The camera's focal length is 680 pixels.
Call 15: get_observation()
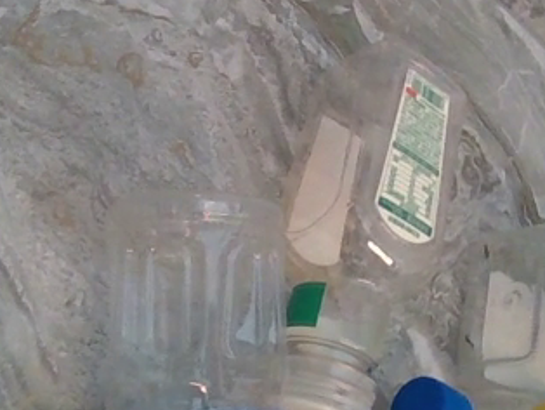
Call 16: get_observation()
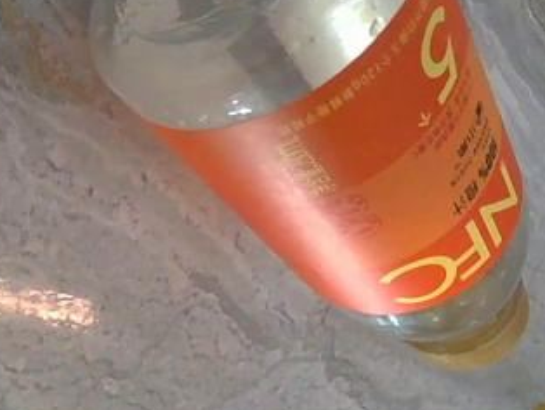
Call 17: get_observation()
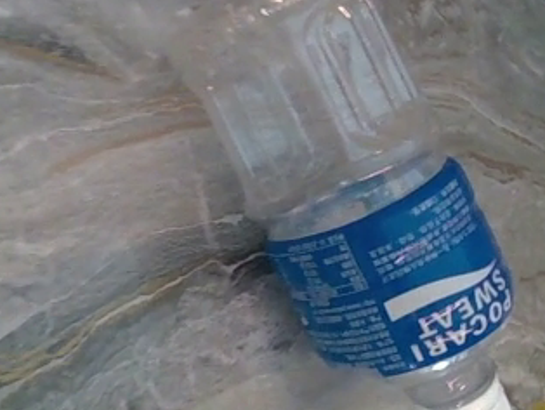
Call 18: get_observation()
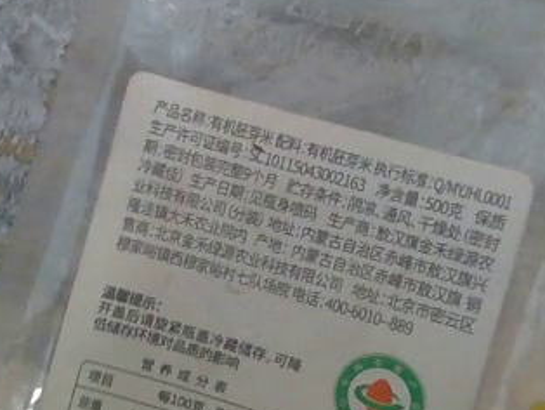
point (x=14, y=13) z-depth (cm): 15.3
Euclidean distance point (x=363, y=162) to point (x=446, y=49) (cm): 2.2
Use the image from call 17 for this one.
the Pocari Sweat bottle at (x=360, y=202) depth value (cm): 19.1
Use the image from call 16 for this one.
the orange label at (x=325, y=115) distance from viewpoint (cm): 11.0
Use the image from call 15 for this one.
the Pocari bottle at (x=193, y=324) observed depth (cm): 21.6
